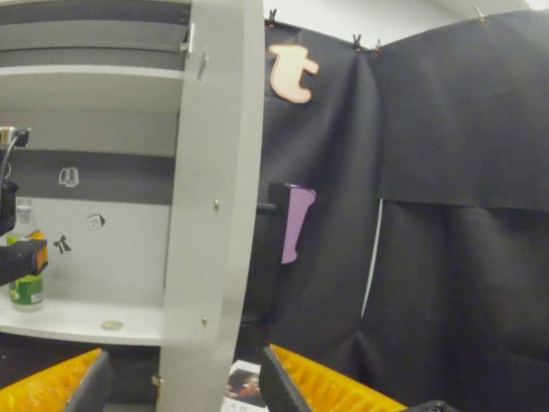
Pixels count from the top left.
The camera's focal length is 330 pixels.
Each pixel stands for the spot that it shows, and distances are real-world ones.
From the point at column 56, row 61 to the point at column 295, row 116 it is 0.793 m.
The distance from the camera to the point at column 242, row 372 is 0.705 m.
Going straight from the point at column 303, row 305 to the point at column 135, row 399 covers 0.730 m.
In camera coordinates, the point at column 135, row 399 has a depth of 0.512 m.
